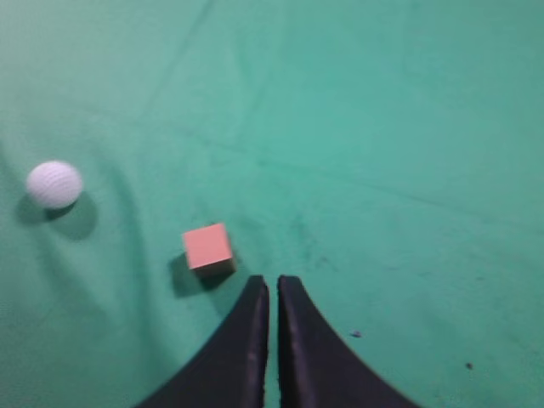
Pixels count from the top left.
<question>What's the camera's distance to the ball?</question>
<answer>Roughly 33.5 cm.</answer>
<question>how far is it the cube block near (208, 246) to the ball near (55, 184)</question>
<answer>Roughly 13.6 cm.</answer>
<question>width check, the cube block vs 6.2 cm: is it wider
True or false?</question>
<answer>False.</answer>
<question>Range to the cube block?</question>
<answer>Roughly 31.1 cm.</answer>
